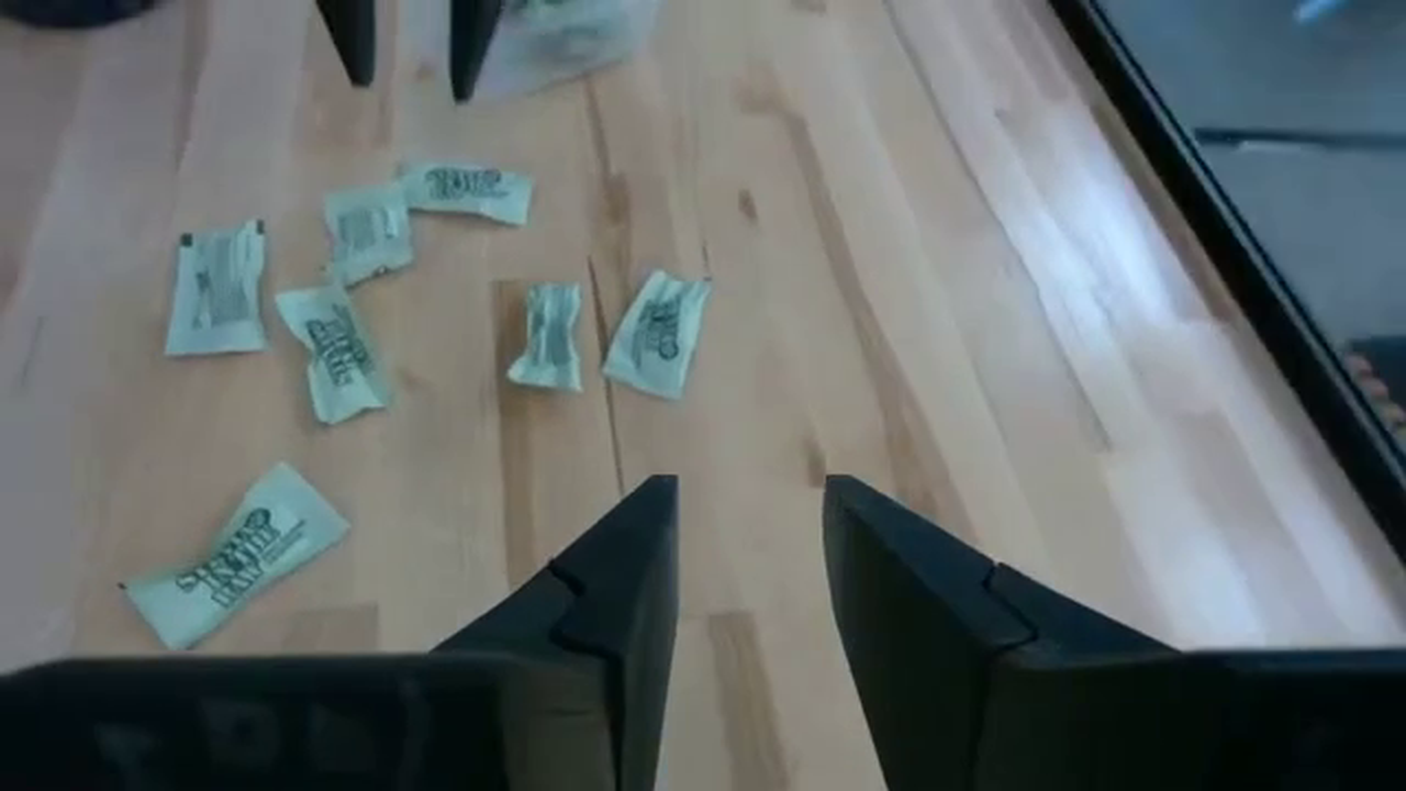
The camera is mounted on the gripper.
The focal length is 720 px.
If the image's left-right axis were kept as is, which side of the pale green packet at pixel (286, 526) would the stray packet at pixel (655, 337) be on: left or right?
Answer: Right
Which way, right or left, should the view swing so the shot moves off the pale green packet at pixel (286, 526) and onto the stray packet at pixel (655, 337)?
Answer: Right
